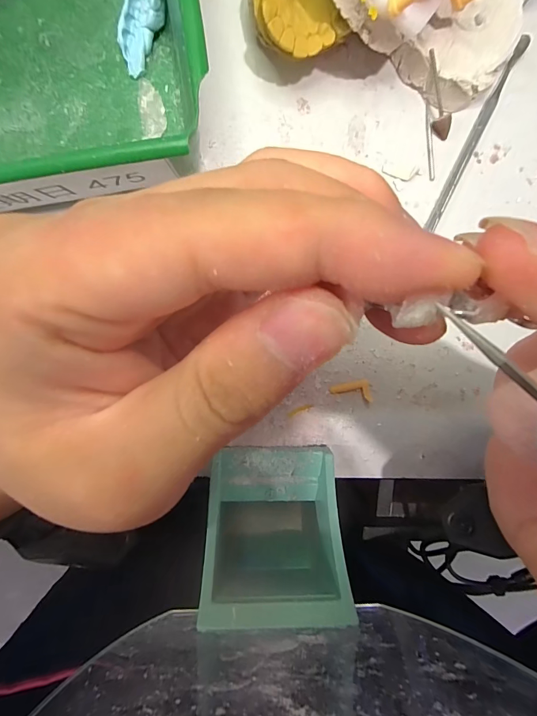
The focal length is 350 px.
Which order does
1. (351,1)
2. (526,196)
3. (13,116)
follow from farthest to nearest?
1. (526,196)
2. (13,116)
3. (351,1)

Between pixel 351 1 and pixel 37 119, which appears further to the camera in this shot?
pixel 37 119

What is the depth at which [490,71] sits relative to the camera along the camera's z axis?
0.198 m

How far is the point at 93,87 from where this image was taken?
189mm

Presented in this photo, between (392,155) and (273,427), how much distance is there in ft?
0.598

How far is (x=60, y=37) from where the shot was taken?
186 mm

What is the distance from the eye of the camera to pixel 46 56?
0.186m

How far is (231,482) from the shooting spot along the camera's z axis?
216mm

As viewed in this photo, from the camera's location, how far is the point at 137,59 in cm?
18.5

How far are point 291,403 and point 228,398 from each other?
15.9 cm

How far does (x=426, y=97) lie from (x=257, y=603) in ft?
0.964

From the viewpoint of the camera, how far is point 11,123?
189 millimetres

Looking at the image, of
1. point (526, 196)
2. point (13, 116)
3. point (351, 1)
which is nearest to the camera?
point (351, 1)

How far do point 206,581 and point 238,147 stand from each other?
0.780 ft

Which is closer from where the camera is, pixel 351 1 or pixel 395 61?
pixel 351 1

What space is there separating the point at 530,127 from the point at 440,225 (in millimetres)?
82

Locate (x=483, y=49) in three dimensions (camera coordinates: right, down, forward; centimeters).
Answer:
(12.0, -17.2, 19.3)

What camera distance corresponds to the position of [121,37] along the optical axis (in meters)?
0.180

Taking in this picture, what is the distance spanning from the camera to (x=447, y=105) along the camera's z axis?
20.1 cm

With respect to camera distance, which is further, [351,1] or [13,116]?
[13,116]

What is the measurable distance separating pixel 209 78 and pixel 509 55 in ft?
0.568

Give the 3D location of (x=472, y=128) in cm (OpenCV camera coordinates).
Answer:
(12.3, -13.8, 20.9)

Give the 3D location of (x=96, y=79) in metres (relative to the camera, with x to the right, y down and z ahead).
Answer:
(-0.094, -0.152, 0.189)
